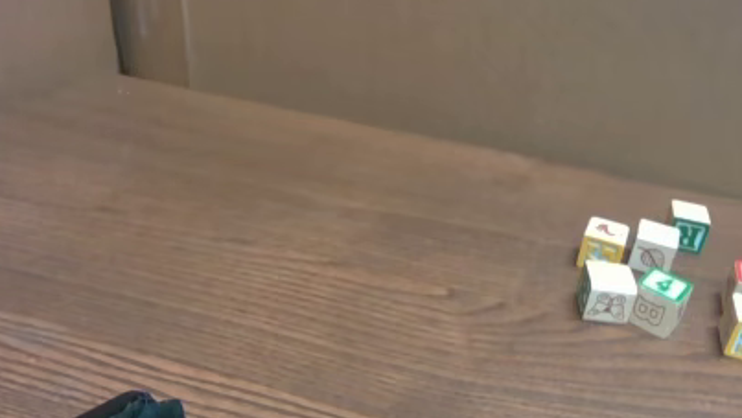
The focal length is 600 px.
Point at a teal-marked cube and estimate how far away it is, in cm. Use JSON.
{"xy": [689, 214], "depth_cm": 48.8}
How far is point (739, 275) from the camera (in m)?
0.416
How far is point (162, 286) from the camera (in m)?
0.377
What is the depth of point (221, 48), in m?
0.718
